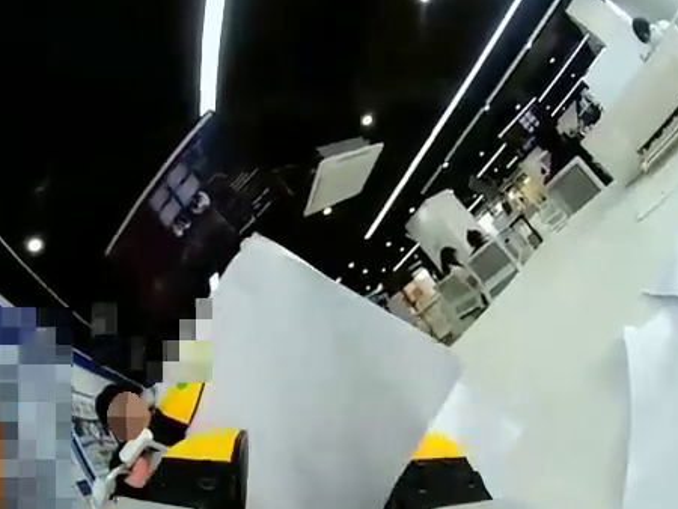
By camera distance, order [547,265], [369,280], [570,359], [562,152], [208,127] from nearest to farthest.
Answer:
[570,359]
[547,265]
[208,127]
[562,152]
[369,280]

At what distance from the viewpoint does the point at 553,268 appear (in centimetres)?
52.3

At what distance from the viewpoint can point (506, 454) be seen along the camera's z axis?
6.18 inches

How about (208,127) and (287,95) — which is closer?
(208,127)

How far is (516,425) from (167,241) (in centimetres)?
89.8

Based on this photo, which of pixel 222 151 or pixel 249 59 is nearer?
pixel 222 151

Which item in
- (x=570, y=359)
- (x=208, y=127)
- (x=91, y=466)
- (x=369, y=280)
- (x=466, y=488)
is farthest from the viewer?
(x=369, y=280)

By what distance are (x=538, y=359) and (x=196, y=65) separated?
6.655ft

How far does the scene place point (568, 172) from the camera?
1.67m

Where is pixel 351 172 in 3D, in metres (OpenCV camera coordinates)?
(0.157, -0.960, 3.621)

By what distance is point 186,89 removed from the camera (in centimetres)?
197.2

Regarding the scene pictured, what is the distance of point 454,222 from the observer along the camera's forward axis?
6629 millimetres

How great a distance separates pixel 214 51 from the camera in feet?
4.72

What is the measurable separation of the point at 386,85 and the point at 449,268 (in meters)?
2.19

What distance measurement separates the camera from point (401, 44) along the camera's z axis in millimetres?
2715

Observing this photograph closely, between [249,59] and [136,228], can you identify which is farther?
[249,59]

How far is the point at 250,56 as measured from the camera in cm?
203.5

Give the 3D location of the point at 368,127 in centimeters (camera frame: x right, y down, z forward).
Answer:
(37.3, -154.8, 362.6)

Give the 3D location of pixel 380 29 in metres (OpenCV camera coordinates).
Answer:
(0.434, -2.138, 2.427)

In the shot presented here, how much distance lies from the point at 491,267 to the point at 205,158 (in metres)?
2.75

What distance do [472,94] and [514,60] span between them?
3.479 feet

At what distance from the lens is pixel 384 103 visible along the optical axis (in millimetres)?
3391

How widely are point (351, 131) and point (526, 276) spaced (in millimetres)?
3204
